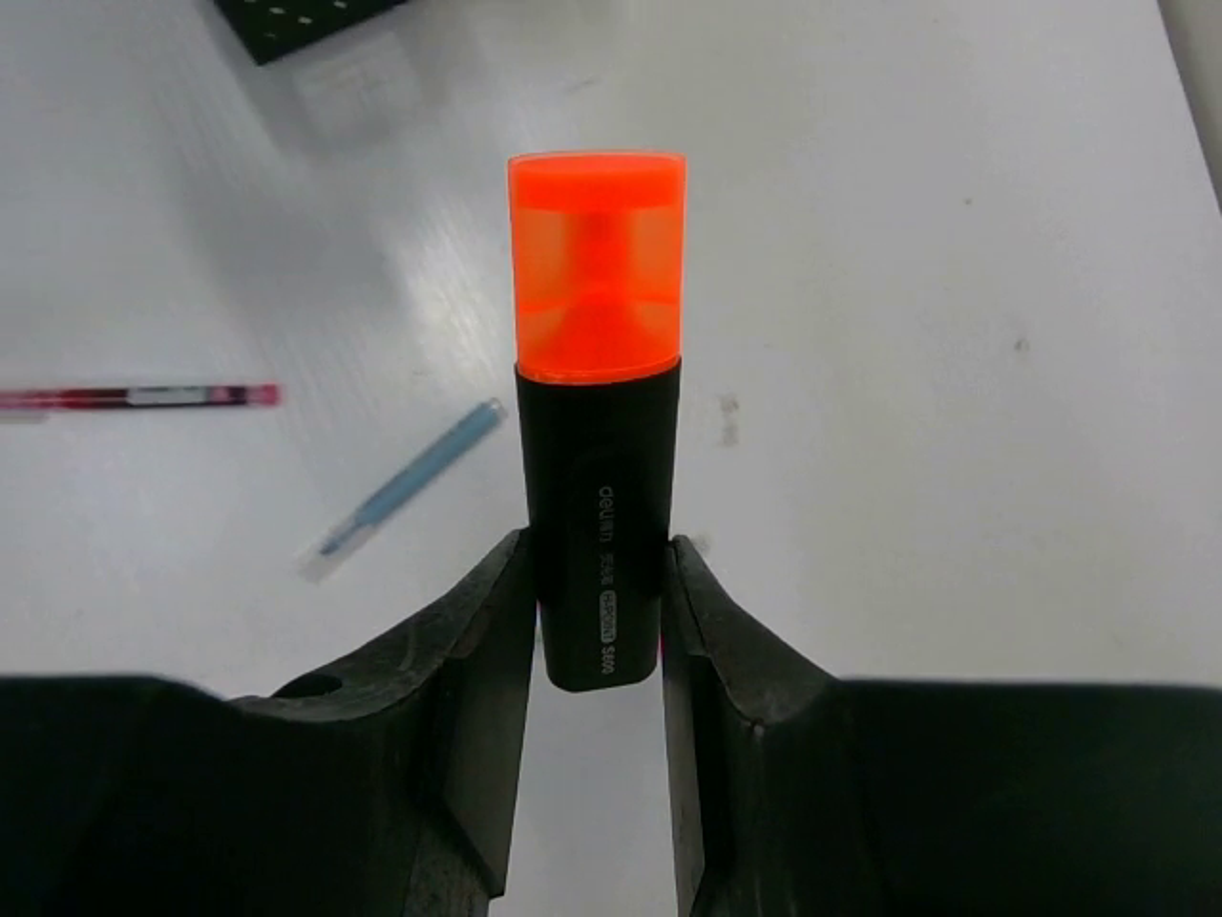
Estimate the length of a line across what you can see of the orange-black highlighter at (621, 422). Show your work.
Actual span ≈ 2.6 cm
Opposite edges: (522, 422), (676, 422)
Apparent span = 676 − 522 = 154 px
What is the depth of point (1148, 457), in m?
0.420
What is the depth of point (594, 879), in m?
0.378
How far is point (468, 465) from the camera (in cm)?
35.5
